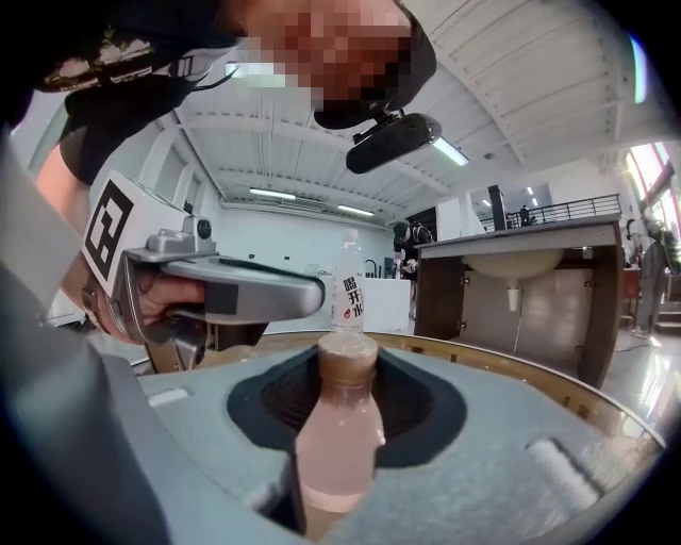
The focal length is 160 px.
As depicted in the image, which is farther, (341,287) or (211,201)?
(211,201)

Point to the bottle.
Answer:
(338, 436)

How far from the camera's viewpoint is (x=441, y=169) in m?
2.924

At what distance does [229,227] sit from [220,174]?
1.832 m

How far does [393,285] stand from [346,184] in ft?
10.896

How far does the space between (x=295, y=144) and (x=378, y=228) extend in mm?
4089

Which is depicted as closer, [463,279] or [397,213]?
[463,279]

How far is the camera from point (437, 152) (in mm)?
2445

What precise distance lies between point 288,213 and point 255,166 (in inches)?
80.71

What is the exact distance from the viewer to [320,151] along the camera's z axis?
9.114ft

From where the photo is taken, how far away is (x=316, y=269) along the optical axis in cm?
479.4

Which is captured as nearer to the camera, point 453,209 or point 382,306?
point 382,306

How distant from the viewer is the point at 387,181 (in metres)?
3.721

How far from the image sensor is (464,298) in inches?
36.34

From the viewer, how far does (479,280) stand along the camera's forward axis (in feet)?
2.743

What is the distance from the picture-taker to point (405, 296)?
1953 mm

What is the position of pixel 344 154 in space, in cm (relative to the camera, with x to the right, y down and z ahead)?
(-1.1, -231.3, 285.9)

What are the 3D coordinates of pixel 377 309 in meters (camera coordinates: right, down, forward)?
(0.361, 0.445, 1.742)
